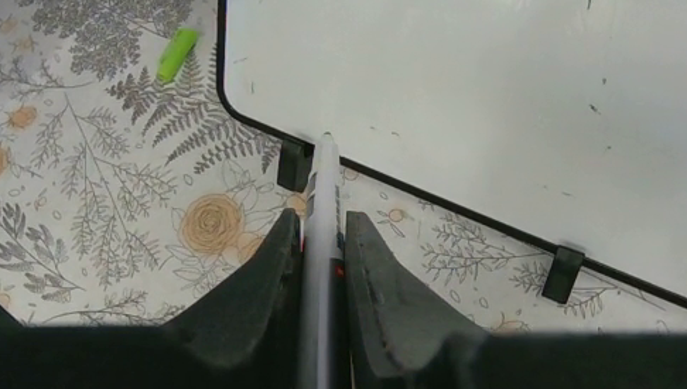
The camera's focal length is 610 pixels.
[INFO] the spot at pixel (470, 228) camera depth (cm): 35.4
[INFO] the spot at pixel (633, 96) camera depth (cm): 25.9
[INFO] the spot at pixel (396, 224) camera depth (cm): 36.1
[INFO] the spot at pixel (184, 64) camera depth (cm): 42.7
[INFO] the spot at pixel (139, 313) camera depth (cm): 36.1
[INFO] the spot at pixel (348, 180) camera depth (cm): 37.5
